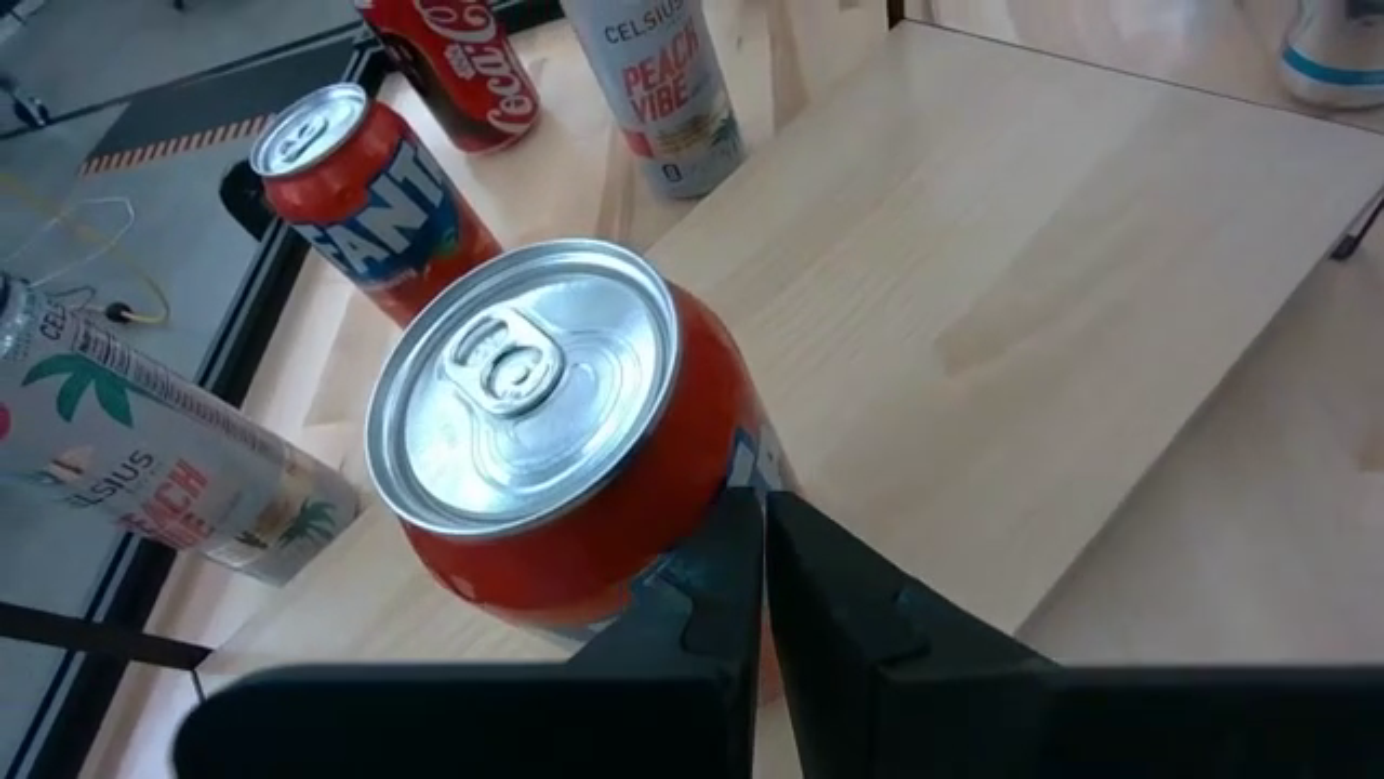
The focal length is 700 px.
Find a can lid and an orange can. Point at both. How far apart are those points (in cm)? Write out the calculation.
Can lid: at (530, 368), depth ≈ 11.5 cm
Orange can: at (569, 423), depth ≈ 11.1 cm
Difference in the image plane ≈ 1.1 cm
Depth difference = 11.5 − 11.1 = 0.4 cm
Straight-line distance = √(difference in the image plane² + depth difference²) = √(1.1² + 0.4²) = 1.2 cm
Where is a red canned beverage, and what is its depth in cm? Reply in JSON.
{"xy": [444, 40], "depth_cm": 38.9}
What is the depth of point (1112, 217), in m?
0.235
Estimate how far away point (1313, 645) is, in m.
0.195
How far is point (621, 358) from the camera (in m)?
0.114
